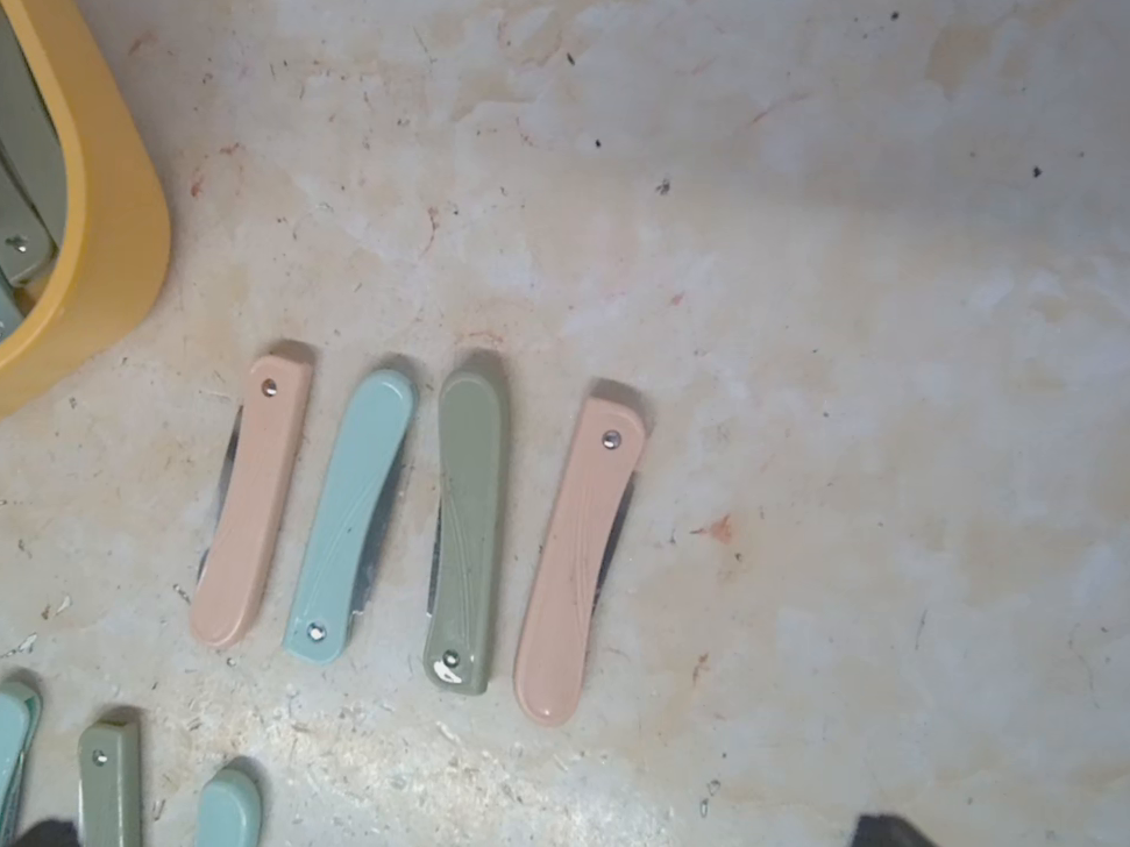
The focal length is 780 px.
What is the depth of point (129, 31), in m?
0.273
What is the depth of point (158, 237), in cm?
25.7
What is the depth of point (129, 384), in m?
0.277
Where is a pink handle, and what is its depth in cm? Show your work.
Location: (608, 436)
Edges: (536, 720), (617, 403)
Span in pixels = √((617 - 536)² + (720 - 403)²) = 327 px
Real span ≈ 9.7 cm
Distance from the camera = focal length · real span / span in pixels = 780 · 9.7 / 327 = 23.1 cm
